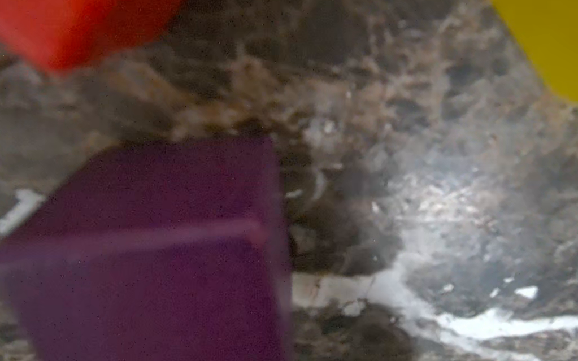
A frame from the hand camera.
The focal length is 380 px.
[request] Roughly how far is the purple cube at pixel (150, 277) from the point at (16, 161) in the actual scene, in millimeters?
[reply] Approx. 42 mm
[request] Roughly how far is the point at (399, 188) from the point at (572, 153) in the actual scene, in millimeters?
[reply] Approx. 36 mm
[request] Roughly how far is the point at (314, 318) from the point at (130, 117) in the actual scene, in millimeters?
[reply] Approx. 53 mm
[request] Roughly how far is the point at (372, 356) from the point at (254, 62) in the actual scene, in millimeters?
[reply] Approx. 69 mm
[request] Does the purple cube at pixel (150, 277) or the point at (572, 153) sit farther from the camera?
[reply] The point at (572, 153)
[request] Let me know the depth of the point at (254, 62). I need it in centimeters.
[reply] Approx. 6.4 cm
